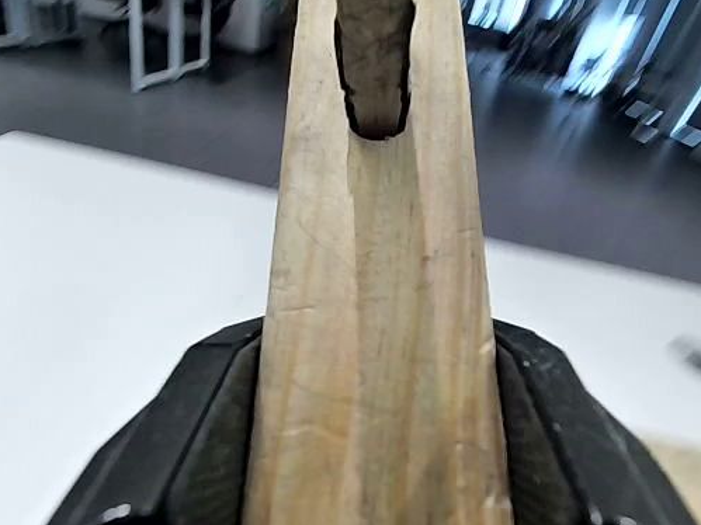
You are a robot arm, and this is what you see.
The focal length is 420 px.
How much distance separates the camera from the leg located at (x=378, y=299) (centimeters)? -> 8.0 cm.
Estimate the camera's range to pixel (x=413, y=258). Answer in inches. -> Roughly 3.2 in from the viewpoint.
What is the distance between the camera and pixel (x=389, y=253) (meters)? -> 0.083 m from the camera.
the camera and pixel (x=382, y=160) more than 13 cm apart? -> no
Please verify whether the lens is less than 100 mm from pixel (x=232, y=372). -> yes
